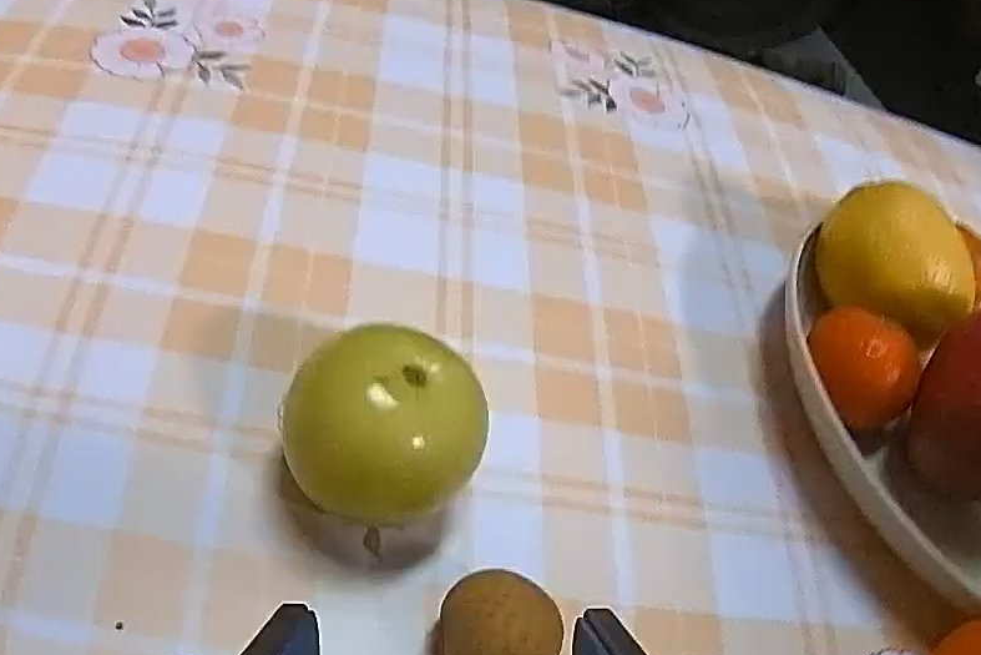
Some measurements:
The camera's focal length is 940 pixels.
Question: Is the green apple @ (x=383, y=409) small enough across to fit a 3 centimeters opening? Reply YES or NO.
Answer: NO

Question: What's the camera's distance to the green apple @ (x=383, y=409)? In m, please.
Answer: Roughly 0.199 meters

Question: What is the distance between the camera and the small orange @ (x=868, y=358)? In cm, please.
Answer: Roughly 26.5 centimeters

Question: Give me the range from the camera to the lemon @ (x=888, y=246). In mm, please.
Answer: Roughly 281 millimeters

